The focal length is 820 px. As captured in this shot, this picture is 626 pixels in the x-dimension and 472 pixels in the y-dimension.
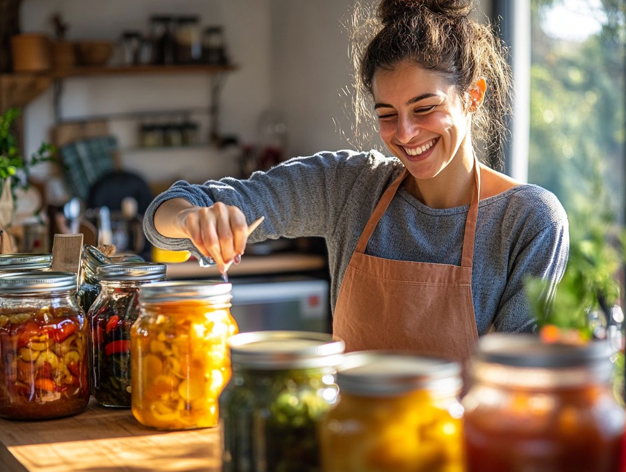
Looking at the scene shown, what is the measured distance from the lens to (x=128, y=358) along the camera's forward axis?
1237mm

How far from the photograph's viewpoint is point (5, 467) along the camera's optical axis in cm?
108

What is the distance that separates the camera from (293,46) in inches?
194

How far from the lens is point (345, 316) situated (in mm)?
1665

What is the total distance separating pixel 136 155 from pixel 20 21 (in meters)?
0.99

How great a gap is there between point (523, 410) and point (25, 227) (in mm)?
2024

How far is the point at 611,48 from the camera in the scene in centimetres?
291

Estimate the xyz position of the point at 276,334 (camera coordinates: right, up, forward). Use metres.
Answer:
(-0.04, -0.11, 0.90)

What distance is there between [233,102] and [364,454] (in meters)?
4.68

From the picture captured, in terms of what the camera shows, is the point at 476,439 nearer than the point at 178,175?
Yes

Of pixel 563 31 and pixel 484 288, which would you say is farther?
pixel 563 31

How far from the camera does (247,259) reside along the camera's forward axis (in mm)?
4267

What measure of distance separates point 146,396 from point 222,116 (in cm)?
423

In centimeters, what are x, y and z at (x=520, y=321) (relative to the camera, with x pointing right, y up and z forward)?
(37, -15, 146)

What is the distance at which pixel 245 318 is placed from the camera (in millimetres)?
3963

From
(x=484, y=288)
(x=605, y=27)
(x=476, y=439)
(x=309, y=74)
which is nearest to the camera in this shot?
(x=476, y=439)

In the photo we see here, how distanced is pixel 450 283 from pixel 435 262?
0.30 ft

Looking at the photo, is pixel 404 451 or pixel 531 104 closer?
pixel 404 451

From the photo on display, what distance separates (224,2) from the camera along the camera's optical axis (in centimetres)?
512

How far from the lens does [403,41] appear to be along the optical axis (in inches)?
61.5

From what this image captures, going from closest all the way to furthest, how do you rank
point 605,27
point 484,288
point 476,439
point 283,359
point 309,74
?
point 476,439 → point 283,359 → point 484,288 → point 605,27 → point 309,74

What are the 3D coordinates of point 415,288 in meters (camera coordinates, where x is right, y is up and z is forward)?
(0.19, -0.10, 1.55)

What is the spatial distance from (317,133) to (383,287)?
10.3 feet
